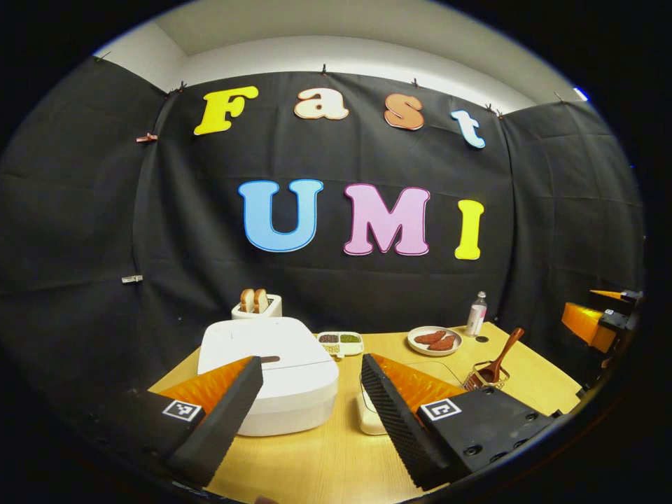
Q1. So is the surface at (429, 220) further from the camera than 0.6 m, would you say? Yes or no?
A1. yes

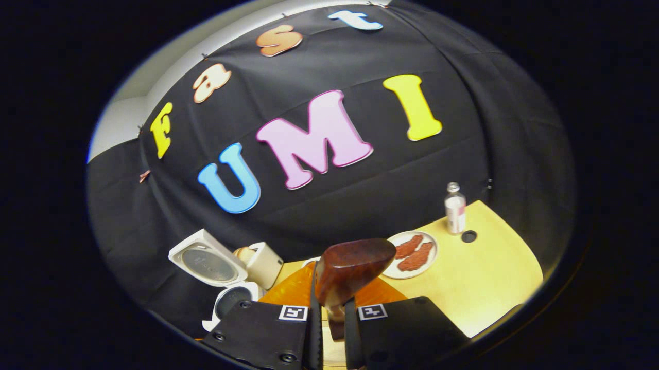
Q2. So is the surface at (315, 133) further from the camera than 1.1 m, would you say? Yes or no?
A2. no

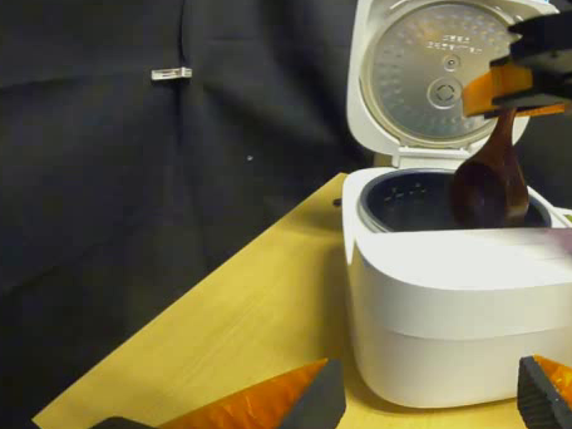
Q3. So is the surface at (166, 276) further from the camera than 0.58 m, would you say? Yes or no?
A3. yes

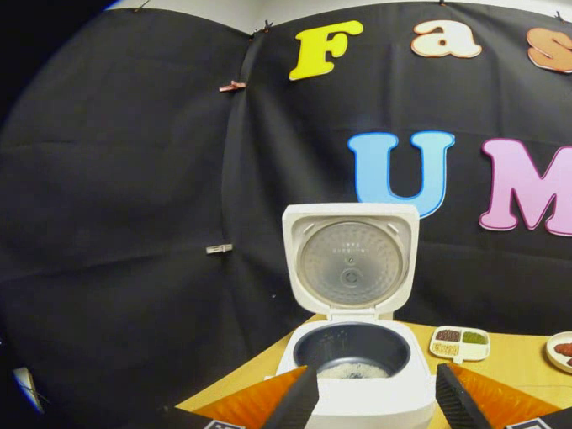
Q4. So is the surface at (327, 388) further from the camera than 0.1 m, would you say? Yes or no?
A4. yes

